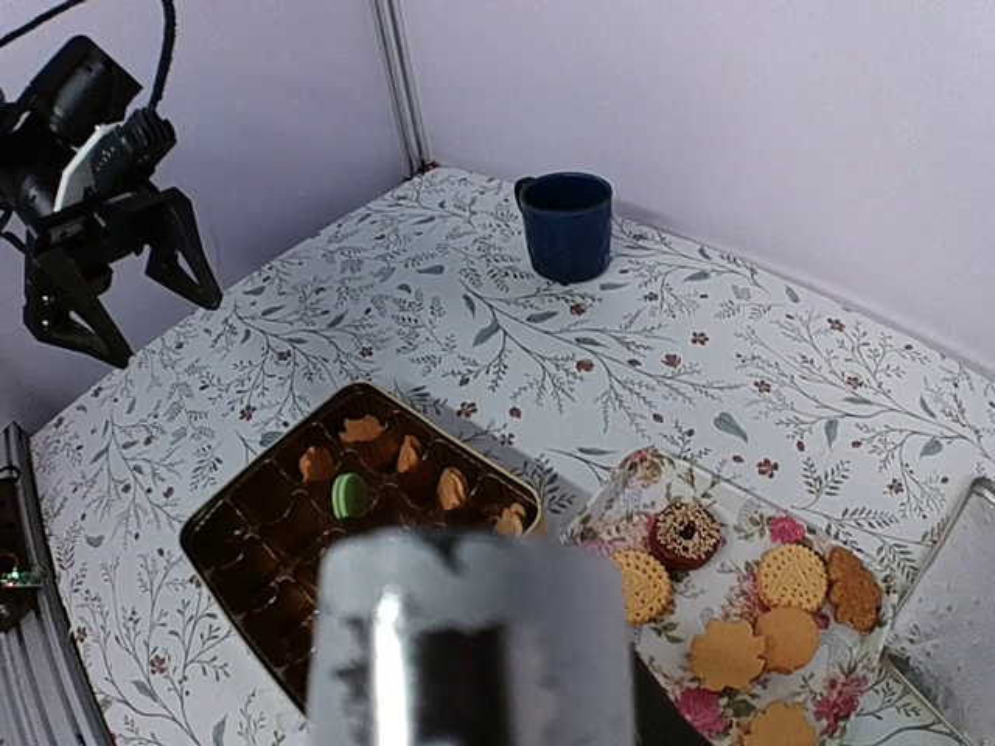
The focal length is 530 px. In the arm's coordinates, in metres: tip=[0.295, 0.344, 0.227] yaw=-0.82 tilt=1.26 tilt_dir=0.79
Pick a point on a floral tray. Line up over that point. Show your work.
Floral tray: pixel (650, 481)
Where the gripper would land: below the image
Offset right in the image ≈ 0.077 m
Offset up in the image ≈ 0.169 m
Image right, in the arm's axes = (cos(yaw), sin(yaw)) = (cos(-0.82), sin(-0.82)) = (0.682, -0.731)
Image up, in the arm's axes = (-sin(yaw), cos(yaw)) = (0.731, 0.682)
Move = offset right * image right + offset up * image up = 0.077 * (0.682, -0.731) + 0.169 * (0.731, 0.682) = (0.176, 0.059) m
Goal = tip + move = (0.295, 0.344) + (0.176, 0.059) = (0.471, 0.403) m
Length of the move = sqrt(0.176^2 + 0.059^2) = 0.186 m
Already lined up (within 0.02 m)? 0.186 >= 0.02, so no
